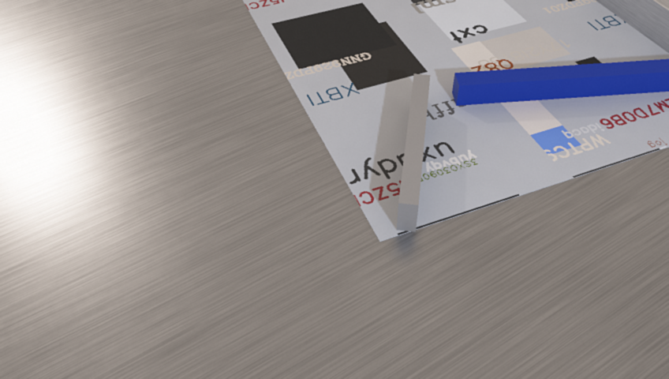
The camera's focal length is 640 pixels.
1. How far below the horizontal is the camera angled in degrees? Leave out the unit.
47
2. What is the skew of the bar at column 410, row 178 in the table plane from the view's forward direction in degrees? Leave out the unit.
10
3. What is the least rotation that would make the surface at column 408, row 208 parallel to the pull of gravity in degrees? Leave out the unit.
2
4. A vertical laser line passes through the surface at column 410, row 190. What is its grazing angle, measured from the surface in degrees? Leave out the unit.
90
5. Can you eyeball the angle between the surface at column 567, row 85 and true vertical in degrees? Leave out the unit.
0
